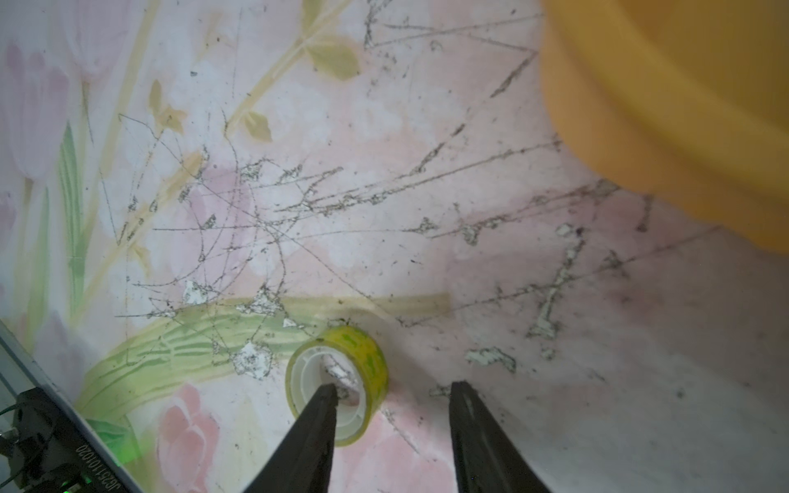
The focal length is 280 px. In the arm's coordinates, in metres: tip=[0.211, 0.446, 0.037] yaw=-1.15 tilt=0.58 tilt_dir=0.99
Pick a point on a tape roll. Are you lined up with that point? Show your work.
Tape roll: at (368, 352)
Spot straight below the gripper: (409, 372)
Gap right in the image ~ -0.015 m
Gap up in the image ~ 0.008 m
Image right, in the arm's axes = (cos(yaw), sin(yaw)) = (cos(-1.15), sin(-1.15)) = (0.408, -0.913)
Image up, in the arm's axes = (-sin(yaw), cos(yaw)) = (0.913, 0.408)
Move = gap right * image right + gap up * image up = -0.015 * (0.408, -0.913) + 0.008 * (0.913, 0.408) = (0.001, 0.017) m
New position = tip + move = (0.211, 0.446) + (0.001, 0.017) = (0.212, 0.463) m
Distance to move = sqrt(0.001**2 + 0.017**2) = 0.017 m
Lined up (within 0.02 m)? 0.017 < 0.02, so yes
